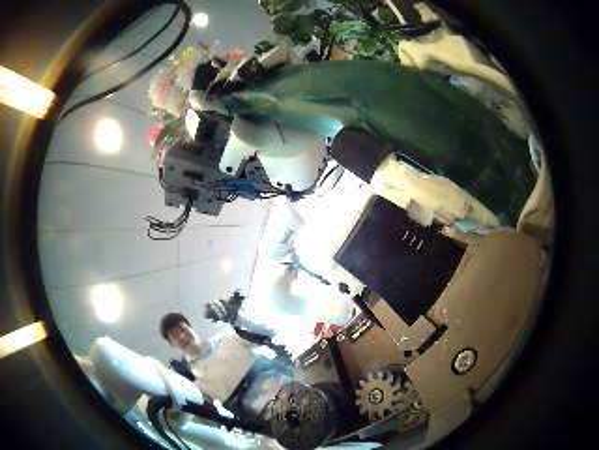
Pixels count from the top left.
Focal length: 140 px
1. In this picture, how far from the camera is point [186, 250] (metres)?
Roughly 1.717 metres.
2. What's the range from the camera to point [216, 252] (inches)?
Somewhere near 90.9 inches.
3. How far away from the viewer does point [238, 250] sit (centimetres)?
Maybe 289.9 centimetres.
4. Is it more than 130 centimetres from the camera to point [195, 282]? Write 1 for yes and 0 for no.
1
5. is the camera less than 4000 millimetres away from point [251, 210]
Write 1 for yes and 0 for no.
1
